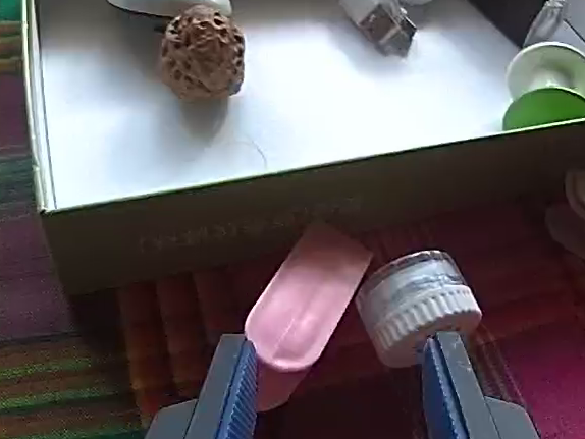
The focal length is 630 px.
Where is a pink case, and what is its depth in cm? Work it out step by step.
Location: (312, 288)
Endpoints: (261, 295), (328, 340)
Size in pixels = sqrt((328 - 261)**2 + (340 - 295)**2) = 81 px
Actual size ~ 1.8 cm
Depth = focal length * actual size / size in pixels = 630 * 1.8 / 81 = 14.0 cm
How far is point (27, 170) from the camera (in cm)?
17.3
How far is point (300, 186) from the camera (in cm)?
14.9
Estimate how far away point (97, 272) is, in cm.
14.5
